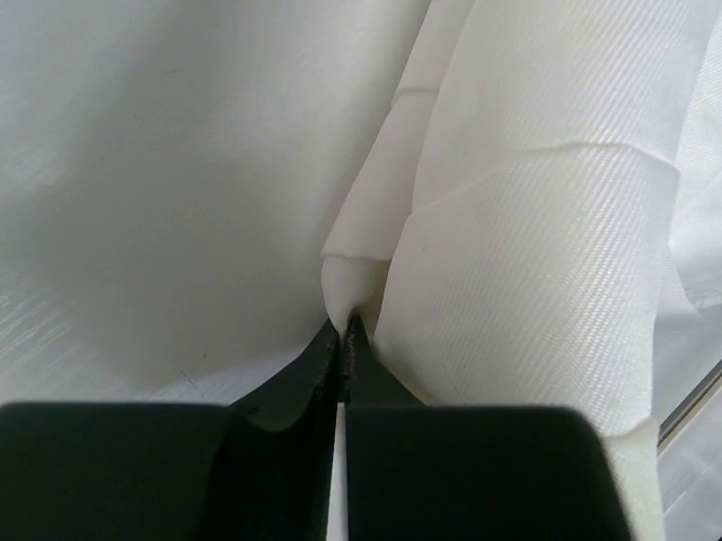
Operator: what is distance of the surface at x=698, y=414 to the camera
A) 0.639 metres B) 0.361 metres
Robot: B
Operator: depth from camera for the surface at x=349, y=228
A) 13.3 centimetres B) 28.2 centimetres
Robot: A
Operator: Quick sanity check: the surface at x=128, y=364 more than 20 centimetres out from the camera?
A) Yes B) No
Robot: B
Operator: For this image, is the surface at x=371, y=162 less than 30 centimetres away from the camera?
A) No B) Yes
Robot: B
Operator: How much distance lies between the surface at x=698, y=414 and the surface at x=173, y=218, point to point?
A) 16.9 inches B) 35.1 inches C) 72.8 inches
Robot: A
